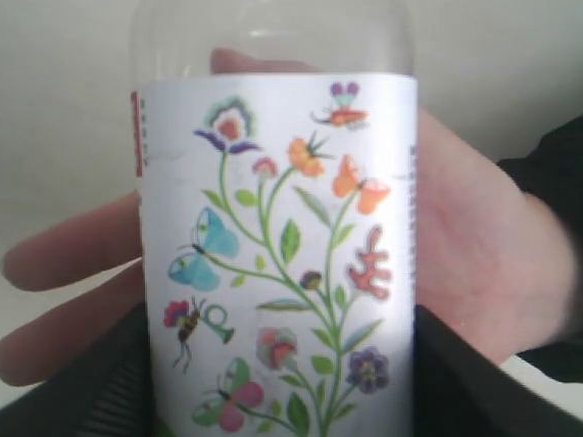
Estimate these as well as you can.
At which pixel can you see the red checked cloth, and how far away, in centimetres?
I can't spot any red checked cloth.
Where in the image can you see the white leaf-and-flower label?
<282, 271>
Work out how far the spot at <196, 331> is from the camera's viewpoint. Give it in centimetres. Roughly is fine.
approx. 9 cm
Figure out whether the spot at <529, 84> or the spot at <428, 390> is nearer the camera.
the spot at <428, 390>
